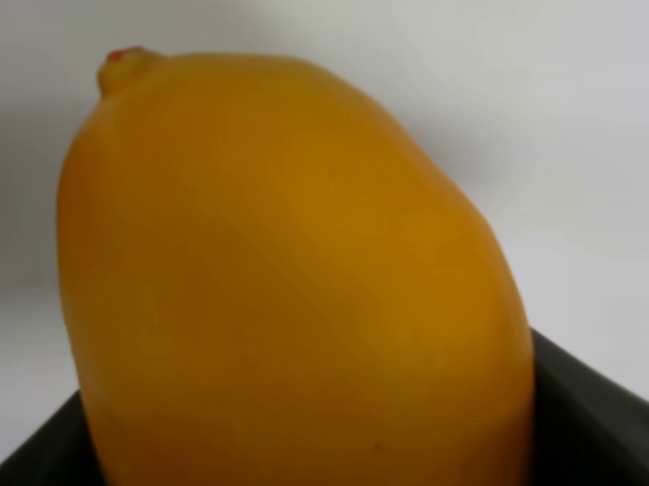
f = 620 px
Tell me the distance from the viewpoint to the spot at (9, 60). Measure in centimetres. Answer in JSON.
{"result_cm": 13.9}

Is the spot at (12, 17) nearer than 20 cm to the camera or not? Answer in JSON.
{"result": true}

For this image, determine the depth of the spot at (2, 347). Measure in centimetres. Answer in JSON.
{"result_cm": 15.6}

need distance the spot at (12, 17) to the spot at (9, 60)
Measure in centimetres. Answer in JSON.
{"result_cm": 0.9}

